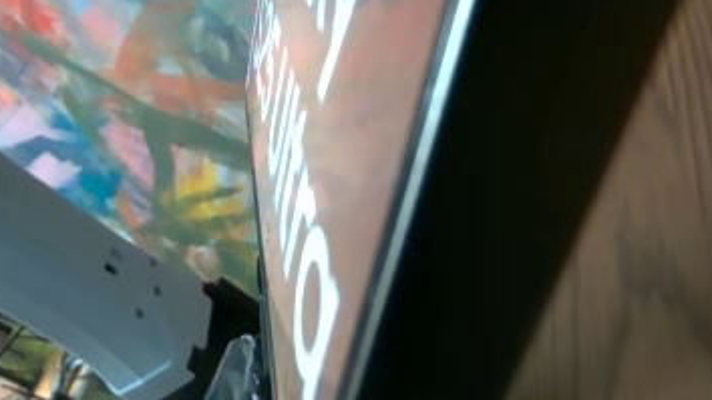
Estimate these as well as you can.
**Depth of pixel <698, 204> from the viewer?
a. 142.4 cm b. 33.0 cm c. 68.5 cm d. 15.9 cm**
b

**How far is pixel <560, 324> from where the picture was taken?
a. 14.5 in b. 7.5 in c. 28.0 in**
a

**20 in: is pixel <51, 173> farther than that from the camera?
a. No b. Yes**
b

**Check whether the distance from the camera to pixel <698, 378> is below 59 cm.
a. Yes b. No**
a

